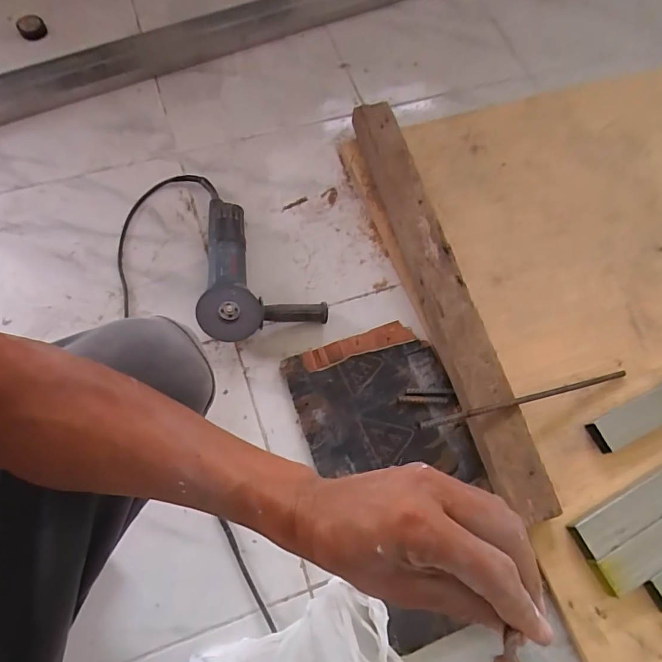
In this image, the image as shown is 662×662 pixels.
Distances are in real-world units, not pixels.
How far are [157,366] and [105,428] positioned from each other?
3.01 inches

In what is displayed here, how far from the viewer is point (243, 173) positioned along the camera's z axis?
83.9 cm

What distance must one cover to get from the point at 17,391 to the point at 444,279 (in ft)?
2.007

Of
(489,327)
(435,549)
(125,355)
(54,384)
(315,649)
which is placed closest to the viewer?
(435,549)

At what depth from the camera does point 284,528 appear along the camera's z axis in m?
0.251

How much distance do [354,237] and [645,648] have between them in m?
0.745

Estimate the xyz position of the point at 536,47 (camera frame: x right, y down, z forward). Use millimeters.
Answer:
(599, -828, 1295)

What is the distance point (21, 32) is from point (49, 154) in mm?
391

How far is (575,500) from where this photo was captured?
644 millimetres

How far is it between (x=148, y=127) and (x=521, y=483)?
2.965 ft

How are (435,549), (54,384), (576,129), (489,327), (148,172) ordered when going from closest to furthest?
1. (435,549)
2. (54,384)
3. (489,327)
4. (148,172)
5. (576,129)

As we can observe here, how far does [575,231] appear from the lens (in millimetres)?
840

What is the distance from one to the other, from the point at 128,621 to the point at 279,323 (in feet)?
1.545

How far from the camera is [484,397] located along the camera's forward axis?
642 millimetres

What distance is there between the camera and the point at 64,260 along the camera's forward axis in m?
0.726

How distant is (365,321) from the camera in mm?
729

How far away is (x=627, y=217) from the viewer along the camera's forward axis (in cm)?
85.5

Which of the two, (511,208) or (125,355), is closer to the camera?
(125,355)

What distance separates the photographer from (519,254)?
0.811 metres

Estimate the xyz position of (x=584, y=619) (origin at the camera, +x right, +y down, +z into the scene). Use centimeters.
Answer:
(34.9, 39.9, 59.0)

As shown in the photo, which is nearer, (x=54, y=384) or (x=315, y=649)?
(x=54, y=384)

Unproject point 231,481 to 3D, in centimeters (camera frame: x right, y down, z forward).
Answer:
(-6.0, 9.1, 25.2)
